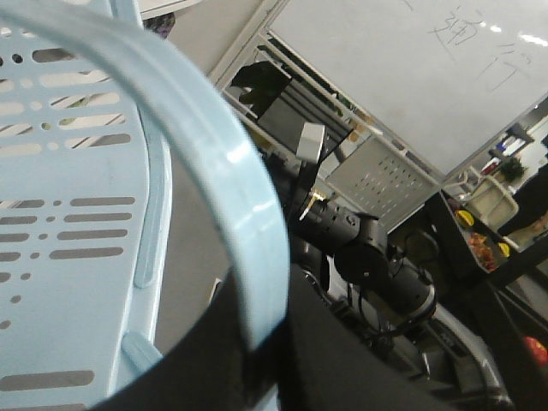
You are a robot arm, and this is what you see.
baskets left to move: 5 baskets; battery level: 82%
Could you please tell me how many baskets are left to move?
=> 5 baskets
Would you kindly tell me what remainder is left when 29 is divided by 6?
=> The remainder is 5, since 6 times 4 is 24.
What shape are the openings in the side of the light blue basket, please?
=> Mostly elongated, rounded slots.
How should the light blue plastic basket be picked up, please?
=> Lift it gently by its handle.
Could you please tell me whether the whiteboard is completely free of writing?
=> No, it has writing.
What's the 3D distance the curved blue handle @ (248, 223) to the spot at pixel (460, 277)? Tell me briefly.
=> Close to 74.5 inches.
